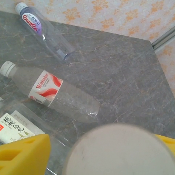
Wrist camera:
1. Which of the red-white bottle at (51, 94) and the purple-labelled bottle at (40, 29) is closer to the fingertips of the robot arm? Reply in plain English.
The red-white bottle is closer.
